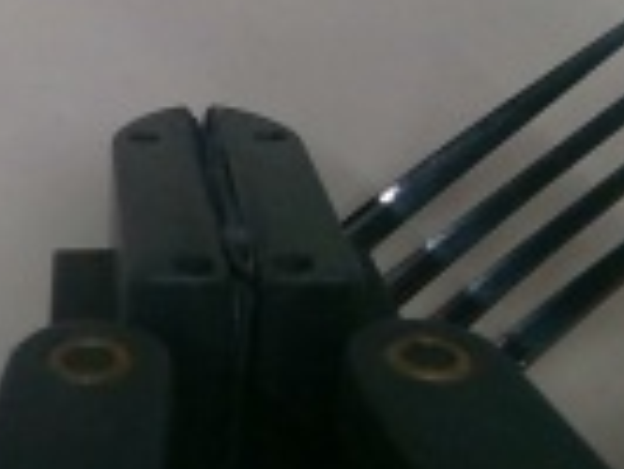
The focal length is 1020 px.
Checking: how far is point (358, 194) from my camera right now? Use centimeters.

about 12.1 cm

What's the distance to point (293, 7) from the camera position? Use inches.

about 4.8 in

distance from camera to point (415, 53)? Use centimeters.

about 12.3 cm

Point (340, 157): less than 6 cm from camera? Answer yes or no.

no

